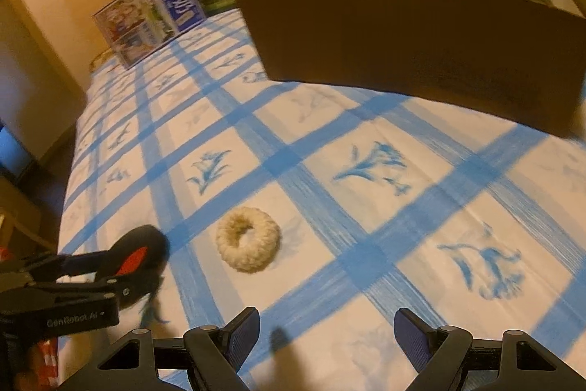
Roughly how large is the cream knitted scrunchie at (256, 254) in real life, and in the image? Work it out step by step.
True size ≈ 4.6 cm
Edge pixels: (243, 271), (252, 208)
Size in the image = √((252 − 243)² + (271 − 208)²) = 64 px
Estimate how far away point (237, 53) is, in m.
0.429
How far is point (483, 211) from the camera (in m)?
0.188
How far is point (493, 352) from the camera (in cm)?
7.9
